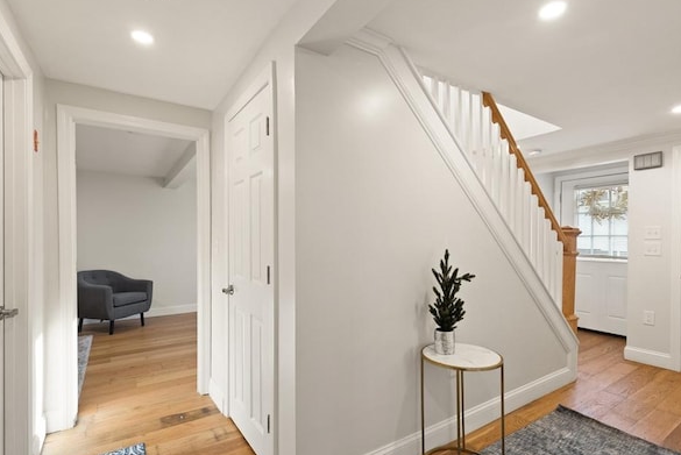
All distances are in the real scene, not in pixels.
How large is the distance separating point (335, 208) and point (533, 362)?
2.06 metres

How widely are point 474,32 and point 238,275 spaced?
1.93 meters

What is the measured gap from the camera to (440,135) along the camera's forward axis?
6.76 ft

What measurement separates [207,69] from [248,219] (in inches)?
38.1

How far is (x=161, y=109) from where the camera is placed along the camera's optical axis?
2.55 m

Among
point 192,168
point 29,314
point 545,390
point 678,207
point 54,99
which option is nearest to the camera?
point 29,314

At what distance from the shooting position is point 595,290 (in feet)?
14.7

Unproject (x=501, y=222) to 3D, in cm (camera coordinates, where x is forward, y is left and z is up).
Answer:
(236, -111, 3)

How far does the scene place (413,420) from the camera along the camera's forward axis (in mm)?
1870

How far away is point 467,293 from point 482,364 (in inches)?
22.3

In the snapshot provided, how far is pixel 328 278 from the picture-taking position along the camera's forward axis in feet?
5.25

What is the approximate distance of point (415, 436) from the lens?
6.12ft

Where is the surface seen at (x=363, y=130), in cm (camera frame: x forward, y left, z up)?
(173, -12, 49)

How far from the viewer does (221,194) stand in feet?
8.25

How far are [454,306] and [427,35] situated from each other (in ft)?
4.68

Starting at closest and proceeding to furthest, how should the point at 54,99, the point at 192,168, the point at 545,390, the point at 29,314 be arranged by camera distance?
the point at 29,314
the point at 54,99
the point at 545,390
the point at 192,168

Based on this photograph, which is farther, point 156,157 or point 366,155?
point 156,157

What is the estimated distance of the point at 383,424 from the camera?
1.76 meters

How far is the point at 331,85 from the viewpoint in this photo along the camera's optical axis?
1629 millimetres

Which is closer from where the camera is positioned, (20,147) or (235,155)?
(20,147)

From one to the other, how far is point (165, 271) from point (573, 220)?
21.3 ft

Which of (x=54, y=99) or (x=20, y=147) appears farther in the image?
(x=54, y=99)

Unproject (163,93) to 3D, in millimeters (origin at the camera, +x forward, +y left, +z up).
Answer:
(2435, 1263, 954)
